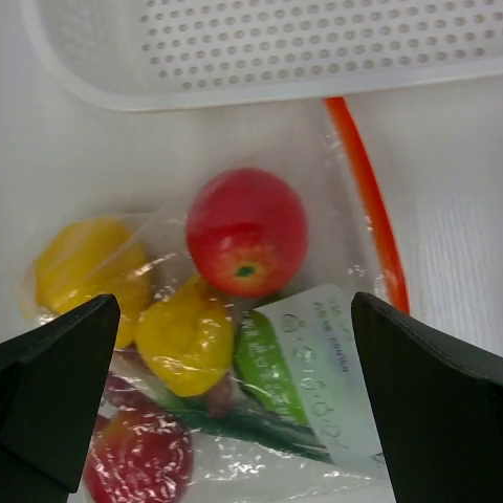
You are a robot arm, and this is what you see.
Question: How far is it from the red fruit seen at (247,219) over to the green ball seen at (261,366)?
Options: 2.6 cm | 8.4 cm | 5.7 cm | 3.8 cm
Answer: 8.4 cm

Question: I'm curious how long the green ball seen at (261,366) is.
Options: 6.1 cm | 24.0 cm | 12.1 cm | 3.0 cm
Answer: 6.1 cm

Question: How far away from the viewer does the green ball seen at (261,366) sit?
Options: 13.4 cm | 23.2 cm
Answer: 23.2 cm

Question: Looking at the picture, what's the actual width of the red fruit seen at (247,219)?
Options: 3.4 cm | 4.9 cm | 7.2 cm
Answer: 7.2 cm

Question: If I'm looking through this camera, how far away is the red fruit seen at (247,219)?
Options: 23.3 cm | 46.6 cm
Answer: 23.3 cm

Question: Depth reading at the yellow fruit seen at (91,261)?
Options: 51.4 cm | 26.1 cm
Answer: 26.1 cm

